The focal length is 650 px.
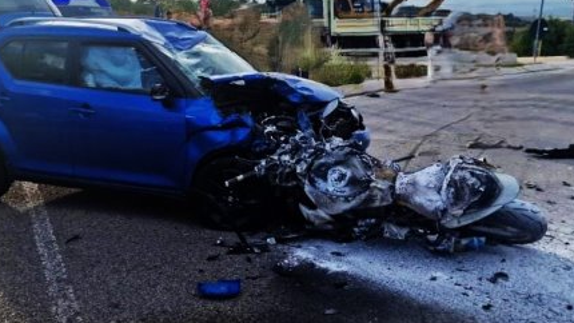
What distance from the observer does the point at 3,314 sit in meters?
4.03

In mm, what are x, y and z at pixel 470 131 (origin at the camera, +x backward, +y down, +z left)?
(-10641, -491, -2950)

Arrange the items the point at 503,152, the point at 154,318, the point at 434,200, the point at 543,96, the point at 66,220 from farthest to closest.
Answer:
the point at 543,96, the point at 503,152, the point at 66,220, the point at 434,200, the point at 154,318

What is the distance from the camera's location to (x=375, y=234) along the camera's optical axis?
17.4 feet

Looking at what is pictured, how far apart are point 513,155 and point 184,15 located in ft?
56.0

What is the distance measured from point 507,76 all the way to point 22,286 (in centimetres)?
1892

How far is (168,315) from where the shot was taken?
407cm

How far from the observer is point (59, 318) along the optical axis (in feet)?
13.1

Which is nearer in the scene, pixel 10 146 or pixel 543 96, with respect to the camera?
pixel 10 146

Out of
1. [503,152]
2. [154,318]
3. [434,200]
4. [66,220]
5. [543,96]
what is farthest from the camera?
[543,96]

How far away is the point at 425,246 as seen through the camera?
17.1 ft

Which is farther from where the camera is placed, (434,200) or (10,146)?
(10,146)

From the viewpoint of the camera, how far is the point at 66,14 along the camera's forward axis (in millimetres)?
14348

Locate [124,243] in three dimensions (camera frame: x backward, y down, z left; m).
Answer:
(-5.31, 0.67, 1.32)

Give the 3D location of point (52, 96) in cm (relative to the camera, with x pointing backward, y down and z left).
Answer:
(-585, -59, 214)

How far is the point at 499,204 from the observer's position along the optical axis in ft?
16.4

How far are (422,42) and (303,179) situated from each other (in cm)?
2076

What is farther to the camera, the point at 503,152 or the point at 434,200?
the point at 503,152

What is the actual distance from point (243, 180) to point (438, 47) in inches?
761

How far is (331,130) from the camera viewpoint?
609 centimetres

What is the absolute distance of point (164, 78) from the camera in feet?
18.5

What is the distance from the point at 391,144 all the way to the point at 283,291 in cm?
546

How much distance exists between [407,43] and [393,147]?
54.3 feet
